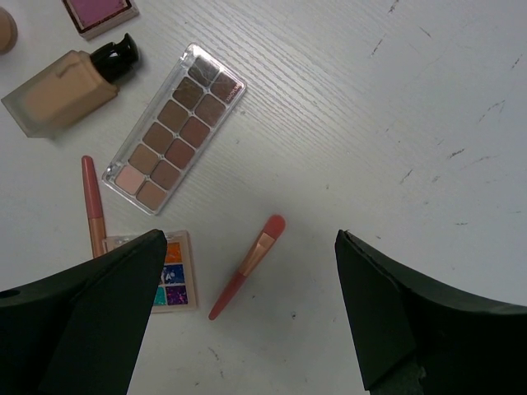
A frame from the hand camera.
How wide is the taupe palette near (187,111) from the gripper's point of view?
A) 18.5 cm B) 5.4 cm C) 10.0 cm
B)
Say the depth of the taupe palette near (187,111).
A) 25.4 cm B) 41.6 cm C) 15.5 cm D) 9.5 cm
A)
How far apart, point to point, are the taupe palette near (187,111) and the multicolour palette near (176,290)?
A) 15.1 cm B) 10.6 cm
A)
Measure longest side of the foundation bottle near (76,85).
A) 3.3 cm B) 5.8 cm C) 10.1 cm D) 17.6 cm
C)
